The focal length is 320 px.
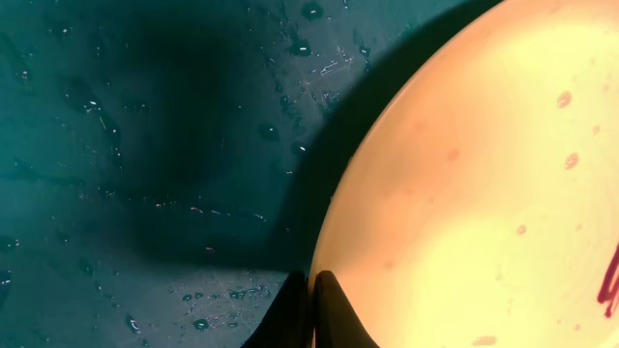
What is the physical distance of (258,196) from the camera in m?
0.094

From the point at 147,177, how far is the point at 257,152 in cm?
3.1

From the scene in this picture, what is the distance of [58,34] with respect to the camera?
74 millimetres

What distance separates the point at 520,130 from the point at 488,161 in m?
0.016

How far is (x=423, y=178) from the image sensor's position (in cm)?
11.0

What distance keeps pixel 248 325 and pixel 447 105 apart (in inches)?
3.88

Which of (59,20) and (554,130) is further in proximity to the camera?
(554,130)

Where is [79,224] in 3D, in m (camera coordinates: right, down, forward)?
(-0.064, 0.014, 0.086)

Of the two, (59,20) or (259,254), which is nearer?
(59,20)

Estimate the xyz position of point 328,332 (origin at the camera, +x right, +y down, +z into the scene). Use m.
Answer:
(0.003, 0.031, 0.061)

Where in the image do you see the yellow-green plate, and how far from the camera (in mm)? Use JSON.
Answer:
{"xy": [484, 174], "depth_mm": 117}

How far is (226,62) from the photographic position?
0.083m

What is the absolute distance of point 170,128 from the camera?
0.085m

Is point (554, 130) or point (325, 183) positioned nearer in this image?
point (325, 183)

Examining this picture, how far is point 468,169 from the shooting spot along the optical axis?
0.115 meters

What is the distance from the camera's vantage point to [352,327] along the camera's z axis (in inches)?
2.43

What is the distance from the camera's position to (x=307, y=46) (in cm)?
8.7

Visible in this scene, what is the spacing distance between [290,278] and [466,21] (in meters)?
0.093
